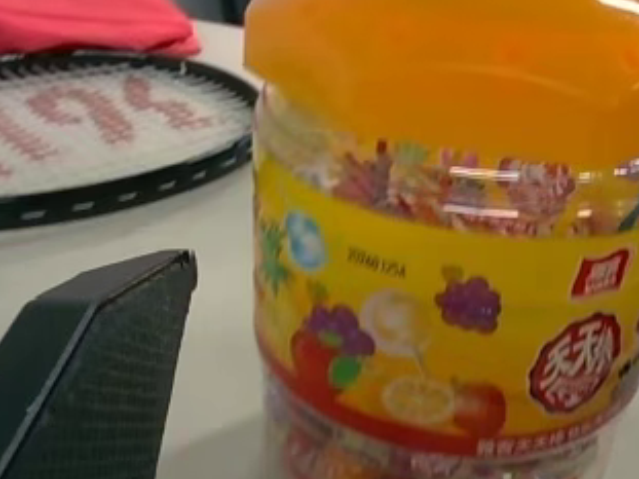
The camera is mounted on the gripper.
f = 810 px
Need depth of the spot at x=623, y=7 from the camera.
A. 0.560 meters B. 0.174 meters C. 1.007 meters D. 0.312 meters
B
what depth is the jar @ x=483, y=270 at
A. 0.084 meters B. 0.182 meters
B
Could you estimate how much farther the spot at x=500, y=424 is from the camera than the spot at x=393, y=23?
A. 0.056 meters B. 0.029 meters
B
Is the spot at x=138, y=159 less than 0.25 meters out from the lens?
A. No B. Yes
A
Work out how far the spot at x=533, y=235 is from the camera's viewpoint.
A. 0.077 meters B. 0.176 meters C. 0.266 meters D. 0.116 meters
B
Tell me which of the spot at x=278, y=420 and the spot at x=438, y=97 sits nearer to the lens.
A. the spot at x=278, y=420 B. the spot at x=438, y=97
B
